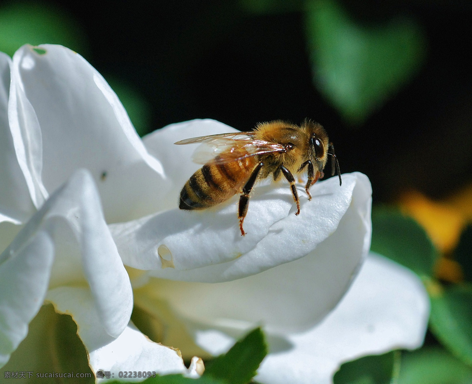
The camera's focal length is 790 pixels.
Q1. what is distance of pixel (455, 101) to the camera
A. 0.110 m
B. 0.068 m
C. 0.176 m
A1. A.

Q2. Could you figure out which of the white petal at pixel (259, 226) and the green leaf at pixel (402, 241) is farther away?
A. the green leaf
B. the white petal
A2. A.

Q3. Tell me how far it is between the green leaf at pixel (402, 241) and the white petal at pixel (259, 226).
A. 0.071 m
B. 0.034 m
C. 0.309 m
D. 0.148 m
A3. B.

Q4. What is the Euclidean distance between the bee at pixel (255, 163) and pixel (32, 123)?
A4. 0.020 m

